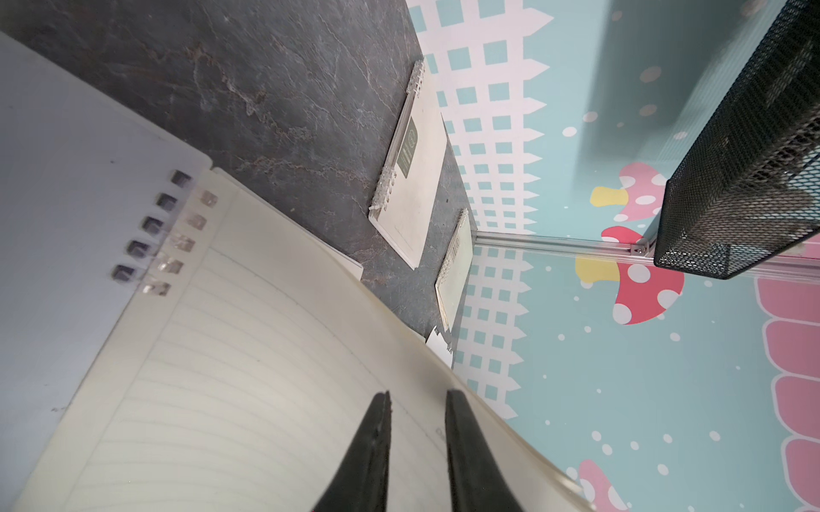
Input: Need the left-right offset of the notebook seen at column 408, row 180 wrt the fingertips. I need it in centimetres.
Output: 0.6 cm left
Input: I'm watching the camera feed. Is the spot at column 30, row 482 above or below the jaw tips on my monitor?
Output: below
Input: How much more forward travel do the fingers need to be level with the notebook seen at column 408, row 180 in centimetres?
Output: 28.1 cm
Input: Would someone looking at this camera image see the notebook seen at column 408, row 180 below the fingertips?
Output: no
